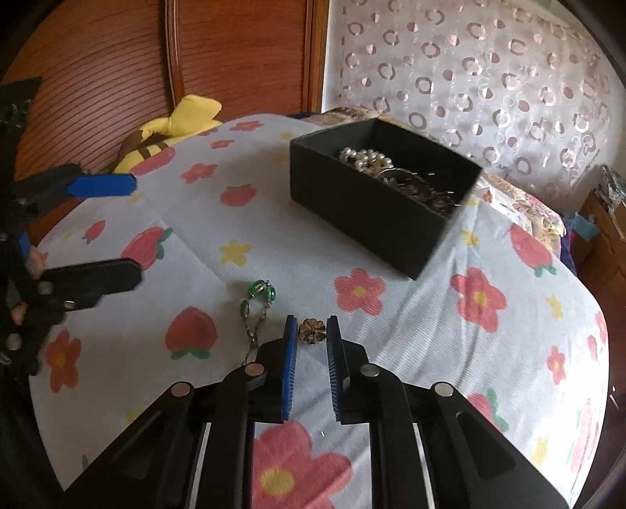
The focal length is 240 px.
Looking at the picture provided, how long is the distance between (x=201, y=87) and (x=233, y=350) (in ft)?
2.951

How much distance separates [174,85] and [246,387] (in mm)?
872

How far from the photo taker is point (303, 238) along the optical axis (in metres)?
0.178

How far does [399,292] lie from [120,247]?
0.768ft

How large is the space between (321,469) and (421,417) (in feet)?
0.204

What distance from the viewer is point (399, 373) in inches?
4.64

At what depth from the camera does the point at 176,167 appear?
9.88 inches

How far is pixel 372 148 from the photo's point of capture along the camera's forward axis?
23.8 centimetres

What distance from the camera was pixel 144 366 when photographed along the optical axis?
0.359 feet

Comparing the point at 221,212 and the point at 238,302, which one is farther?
the point at 221,212

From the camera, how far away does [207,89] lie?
63.9 cm

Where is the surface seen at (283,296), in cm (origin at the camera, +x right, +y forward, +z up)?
(-1.7, 14.7, -2.0)

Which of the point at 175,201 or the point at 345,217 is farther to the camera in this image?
the point at 175,201

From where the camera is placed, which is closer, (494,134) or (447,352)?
(447,352)

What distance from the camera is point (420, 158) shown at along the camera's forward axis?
0.685 ft

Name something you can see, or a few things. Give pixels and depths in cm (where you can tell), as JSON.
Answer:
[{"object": "chain", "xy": [252, 332]}, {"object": "green-stone pendant", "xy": [263, 291], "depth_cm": 14.7}, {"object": "black box", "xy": [364, 203], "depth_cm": 14.9}, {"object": "bed", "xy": [391, 313], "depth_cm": 14.2}, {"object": "pearl strand", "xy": [365, 159]}]

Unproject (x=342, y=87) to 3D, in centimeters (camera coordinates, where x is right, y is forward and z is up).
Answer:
(27.2, 170.2, 155.1)

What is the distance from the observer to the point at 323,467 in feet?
0.282
